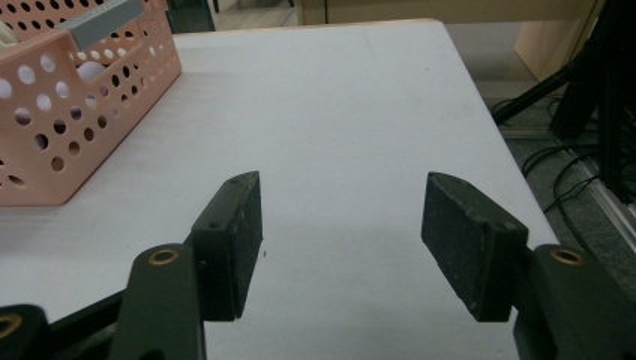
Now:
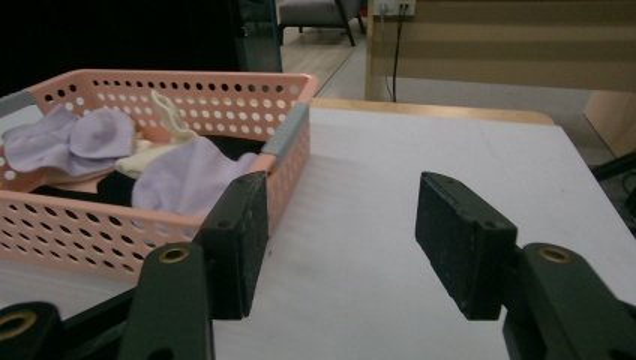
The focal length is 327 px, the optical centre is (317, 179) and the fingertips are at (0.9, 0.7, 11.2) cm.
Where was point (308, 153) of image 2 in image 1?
[179, 71]
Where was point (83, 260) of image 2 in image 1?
out of view
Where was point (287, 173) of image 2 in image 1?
[133, 79]
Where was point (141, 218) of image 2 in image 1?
out of view
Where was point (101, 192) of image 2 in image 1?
out of view
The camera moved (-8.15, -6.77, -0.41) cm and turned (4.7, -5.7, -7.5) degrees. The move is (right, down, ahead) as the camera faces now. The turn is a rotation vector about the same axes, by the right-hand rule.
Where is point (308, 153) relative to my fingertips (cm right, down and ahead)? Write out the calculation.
Match in image 1: (179, 71)
Lens distortion: small
Without the rotation = (179, 71) rotated by (-4.7, 5.7, 7.5) degrees = (231, 89)
Disparity in x = 231 - 308 = -77 px
Pixels from centre = 231 - 317 = -86 px
Depth = (focal length · move right - pixels from centre · move ahead) / disparity = (327 · (-8.15) - (-86) · (-0.41)) / (-77) = (-2665.05 - 35.26) / (-77) = -2700.31 / (-77) = 35.1 cm
Right of the camera = (x - centre x) · depth / focal length = (308 - 317) · 35.1 / 327 = -1.0 cm
Down from the camera = (y - centre y) · depth / focal length = (153 - 179) · 35.1 / 327 = -2.8 cm
From the fingertips = (right, down, depth) - fingertips = (-1.0, -2.8, 35.1) - (0.9, 0.7, 11.2) = (-1.9, -3.5, 23.9) cm
Would closing now pinch that exact spot? no
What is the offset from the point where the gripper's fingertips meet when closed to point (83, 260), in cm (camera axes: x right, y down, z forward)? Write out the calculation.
Match in image 1: out of view, so can't triangulate
Depth by eye ≈ 22.6 cm
Right of the camera ≈ -16.4 cm
Down from the camera ≈ 5.6 cm
From the fingertips = (right, down, depth) - fingertips = (-16.4, 5.6, 22.6) - (0.9, 0.7, 11.2) = (-17.3, 4.9, 11.4) cm
Would closing now pinch that exact spot? no
